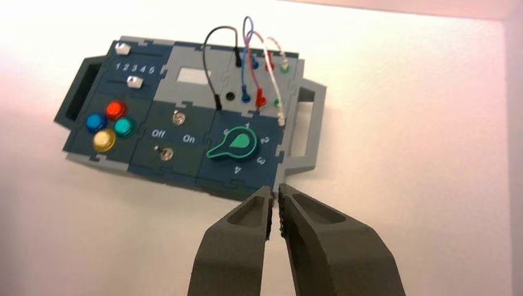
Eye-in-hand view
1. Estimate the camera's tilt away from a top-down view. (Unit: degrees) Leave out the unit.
20
